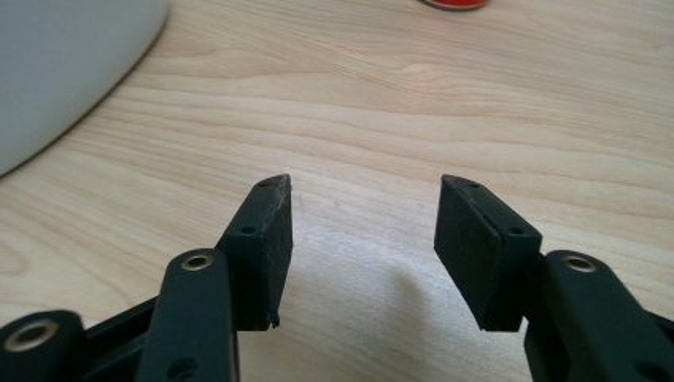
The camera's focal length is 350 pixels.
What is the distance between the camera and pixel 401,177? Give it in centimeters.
14.6 cm
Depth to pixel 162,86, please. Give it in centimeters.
16.8 cm
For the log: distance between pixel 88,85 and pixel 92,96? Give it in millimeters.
5 mm
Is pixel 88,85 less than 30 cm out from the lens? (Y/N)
Y
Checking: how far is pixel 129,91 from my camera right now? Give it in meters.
0.165 m
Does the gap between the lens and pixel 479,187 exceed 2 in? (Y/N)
Y
